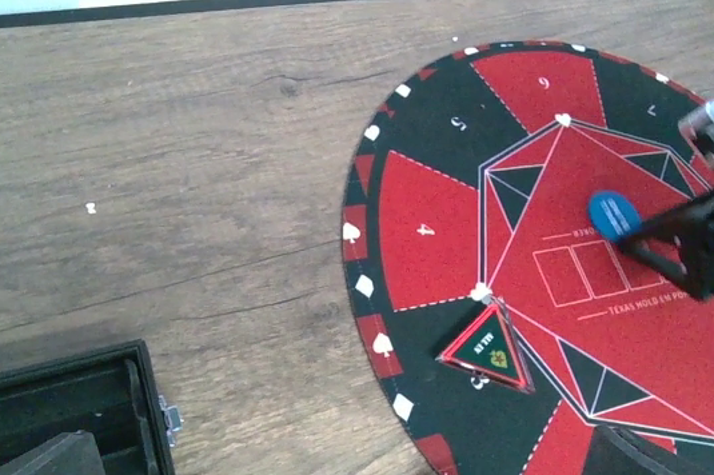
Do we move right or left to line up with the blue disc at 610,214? I'm going with right.
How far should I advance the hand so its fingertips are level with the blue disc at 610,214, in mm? About 337mm along the axis.
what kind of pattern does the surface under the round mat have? wood grain
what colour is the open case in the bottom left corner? the open case is black.
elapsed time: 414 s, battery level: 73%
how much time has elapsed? 414 seconds have elapsed.
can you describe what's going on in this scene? a round red and black poker mat lies on a wood-look surface, with a blue disc and a triangular all in marker on it. a dark gripper-like thing reaches in from the right near the disc, and part of an open black case shows at the bottom left.
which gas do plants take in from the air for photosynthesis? plants take in carbon dioxide for photosynthesis.
